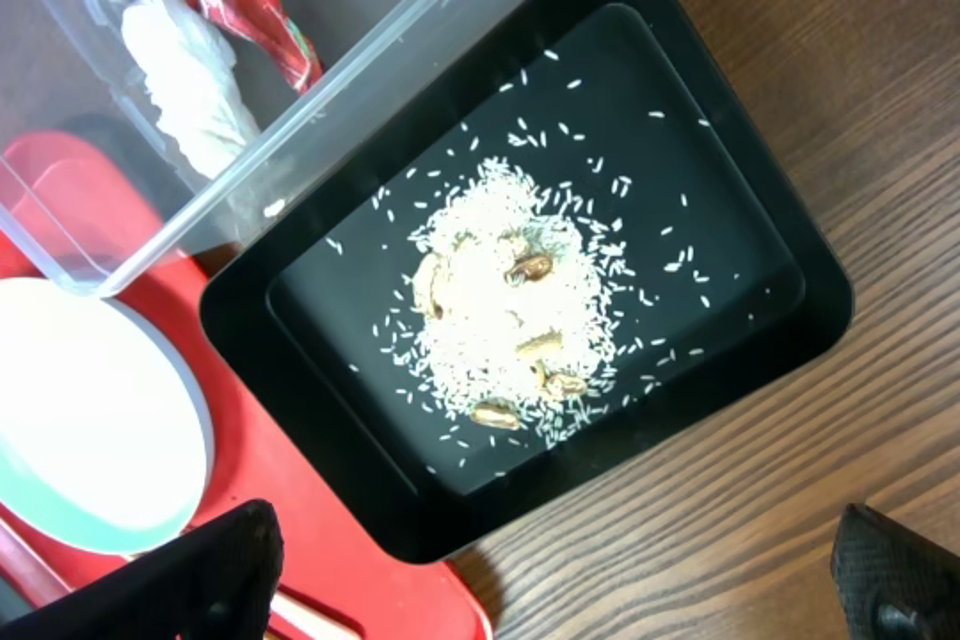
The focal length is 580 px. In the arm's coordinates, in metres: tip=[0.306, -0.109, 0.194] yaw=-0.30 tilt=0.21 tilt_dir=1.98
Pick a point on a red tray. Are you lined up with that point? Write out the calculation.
Red tray: pixel (402, 601)
Where the gripper would land: (613, 280)
Gap right in the picture ≈ -0.130 m
Gap up in the picture ≈ -0.217 m
Picture right, in the arm's axes = (cos(yaw), sin(yaw)) = (cos(-0.30), sin(-0.30)) = (0.955, -0.296)
Picture up, in the arm's axes = (-sin(yaw), cos(yaw)) = (0.296, 0.955)
Move = gap right * picture right + gap up * picture up = -0.130 * (0.955, -0.296) + (-0.217) * (0.296, 0.955) = (-0.188, -0.169) m
Target = tip + move = (0.306, -0.109) + (-0.188, -0.169) = (0.118, -0.278) m
Distance to move = sqrt((-0.188)^2 + (-0.169)^2) = 0.253 m
Lined up (within 0.02 m)? 0.253 >= 0.02, so no
